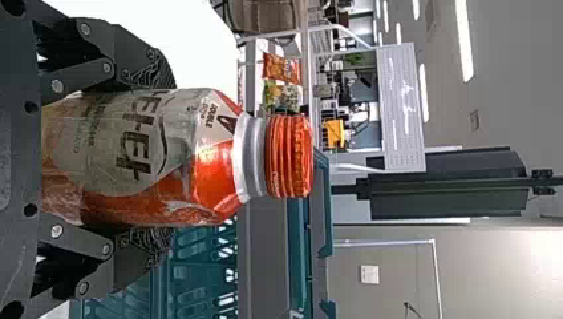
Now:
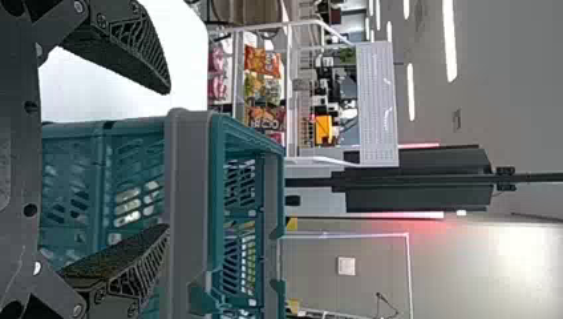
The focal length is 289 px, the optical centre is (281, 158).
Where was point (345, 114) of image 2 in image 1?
[356, 118]
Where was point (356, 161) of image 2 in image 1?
[381, 167]
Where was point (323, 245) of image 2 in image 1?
[344, 253]
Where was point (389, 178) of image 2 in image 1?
[417, 184]
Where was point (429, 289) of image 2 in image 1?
[458, 297]
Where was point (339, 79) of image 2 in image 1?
[349, 82]
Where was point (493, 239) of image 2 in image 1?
[525, 245]
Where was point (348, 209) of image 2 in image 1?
[373, 216]
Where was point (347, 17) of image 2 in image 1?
[354, 21]
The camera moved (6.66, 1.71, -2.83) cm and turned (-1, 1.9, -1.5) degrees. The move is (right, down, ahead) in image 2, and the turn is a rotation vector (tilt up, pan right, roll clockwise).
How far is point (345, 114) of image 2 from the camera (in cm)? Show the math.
In image 1: (356, 118)
Lens distortion: small
Corrected for the turn = (356, 118) rotated by (1, -1.9, 1.5) degrees = (347, 115)
Shift in x = 347 − 345 = 2 px, too small to triangulate
Depth ≈ 832.2 cm
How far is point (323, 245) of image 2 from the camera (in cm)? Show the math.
In image 1: (344, 253)
Lens distortion: small
Corrected for the turn = (344, 253) rotated by (1, -1.9, 1.5) degrees = (331, 248)
Shift in x = 331 − 323 = 8 px, too small to triangulate
Depth ≈ 221.6 cm
